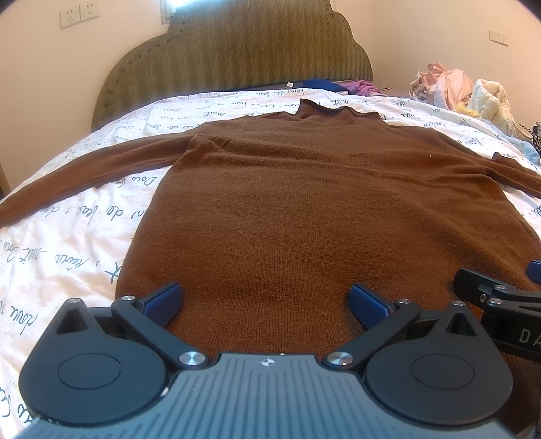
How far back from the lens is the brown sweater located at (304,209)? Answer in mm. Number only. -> 197
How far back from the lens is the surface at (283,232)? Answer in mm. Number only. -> 175
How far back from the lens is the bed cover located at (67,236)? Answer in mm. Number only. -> 180
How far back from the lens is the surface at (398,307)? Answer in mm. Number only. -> 91
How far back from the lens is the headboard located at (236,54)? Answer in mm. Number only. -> 998
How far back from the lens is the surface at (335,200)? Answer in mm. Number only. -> 205
